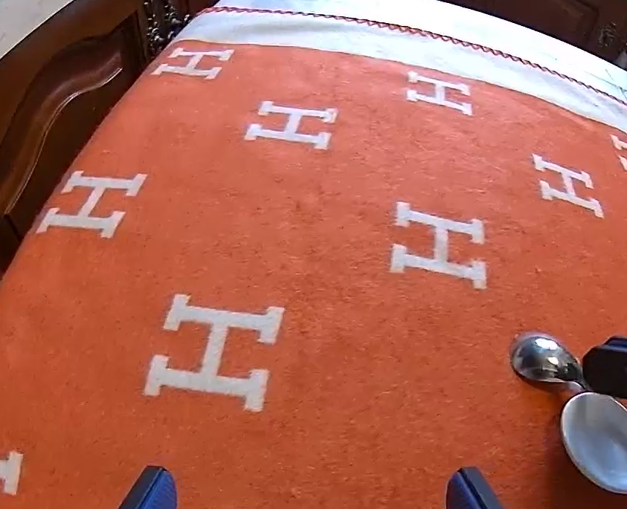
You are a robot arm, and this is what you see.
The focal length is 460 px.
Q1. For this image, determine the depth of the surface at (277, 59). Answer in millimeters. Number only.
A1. 314

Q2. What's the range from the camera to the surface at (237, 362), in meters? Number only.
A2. 0.166

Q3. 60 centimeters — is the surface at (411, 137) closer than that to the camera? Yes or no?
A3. yes

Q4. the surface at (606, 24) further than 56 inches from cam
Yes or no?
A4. no

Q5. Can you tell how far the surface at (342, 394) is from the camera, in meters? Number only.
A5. 0.161

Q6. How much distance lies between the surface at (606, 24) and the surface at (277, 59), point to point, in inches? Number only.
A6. 30.8

